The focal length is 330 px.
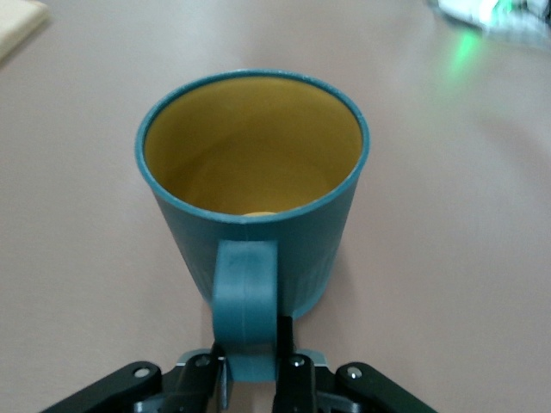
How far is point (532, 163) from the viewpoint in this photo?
35.1 cm

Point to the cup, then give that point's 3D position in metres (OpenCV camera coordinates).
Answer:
(250, 189), at (-0.015, -0.011, 0.182)

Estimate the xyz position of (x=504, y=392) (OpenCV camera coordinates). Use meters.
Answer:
(0.125, 0.100, 0.182)

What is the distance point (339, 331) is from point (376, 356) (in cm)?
2.4

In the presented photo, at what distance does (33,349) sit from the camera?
0.160 metres

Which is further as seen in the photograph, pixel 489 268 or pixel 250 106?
pixel 489 268

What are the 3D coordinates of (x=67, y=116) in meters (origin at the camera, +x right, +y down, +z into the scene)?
(-0.182, -0.081, 0.286)

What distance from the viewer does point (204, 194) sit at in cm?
16.7

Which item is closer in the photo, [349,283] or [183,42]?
[349,283]

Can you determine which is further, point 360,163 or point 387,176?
point 387,176

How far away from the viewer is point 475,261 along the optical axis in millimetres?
243

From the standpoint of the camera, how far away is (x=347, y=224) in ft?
0.819

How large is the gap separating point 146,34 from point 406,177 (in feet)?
1.197

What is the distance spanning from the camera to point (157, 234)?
217mm

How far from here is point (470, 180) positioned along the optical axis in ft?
1.030

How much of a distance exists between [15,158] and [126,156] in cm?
7.6

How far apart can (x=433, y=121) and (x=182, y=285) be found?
0.334 metres

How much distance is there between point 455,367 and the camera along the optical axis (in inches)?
7.35
